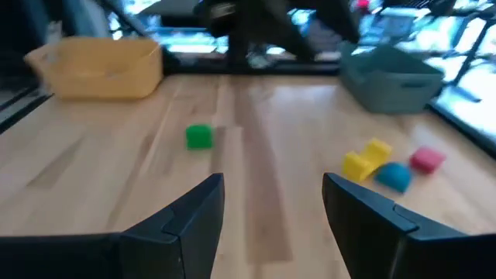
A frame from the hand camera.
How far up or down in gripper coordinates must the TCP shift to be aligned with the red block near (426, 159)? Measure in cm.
The up/down move of the end effector in its own frame that lines it up with the red block near (426, 159) is 8 cm down.
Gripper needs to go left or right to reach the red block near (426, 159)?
My answer: right.
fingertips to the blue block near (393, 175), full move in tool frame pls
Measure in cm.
Move 16 cm right, 9 cm down and 17 cm forward.
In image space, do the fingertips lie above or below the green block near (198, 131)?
The fingertips appear below the green block near (198, 131) in the photo.
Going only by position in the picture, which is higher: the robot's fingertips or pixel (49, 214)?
In the picture, the robot's fingertips appear higher than pixel (49, 214).
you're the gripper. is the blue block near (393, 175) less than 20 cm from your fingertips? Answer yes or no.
no
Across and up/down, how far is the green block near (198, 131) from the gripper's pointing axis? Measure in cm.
Go 8 cm left and 5 cm down.
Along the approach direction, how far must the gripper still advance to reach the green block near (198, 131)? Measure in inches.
That'd be 9 in.
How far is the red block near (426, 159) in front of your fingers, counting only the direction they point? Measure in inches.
8 in more.
